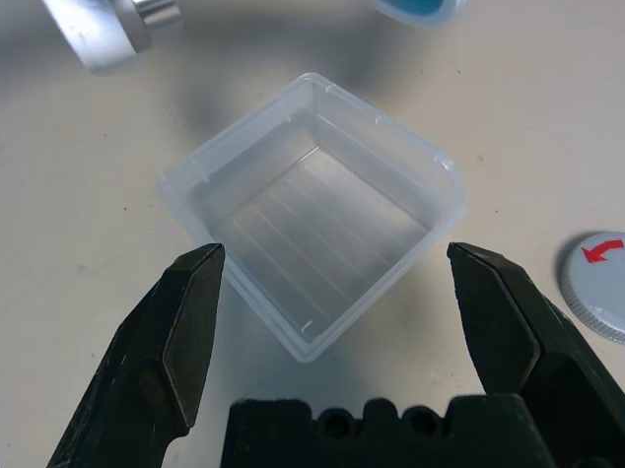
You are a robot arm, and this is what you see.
Prompt: Are the camera and the flat grey cap located at (600, 289) separated by more than 40 centimeters?
1) No
2) Yes
Response: 1

Prompt: The spot at (73, 176) or the spot at (361, 206), farther from camera?
1) the spot at (73, 176)
2) the spot at (361, 206)
Response: 1

Prompt: Which has more distance from the camera: the spot at (57, 436) or the spot at (517, 33)?
1) the spot at (57, 436)
2) the spot at (517, 33)
Response: 2

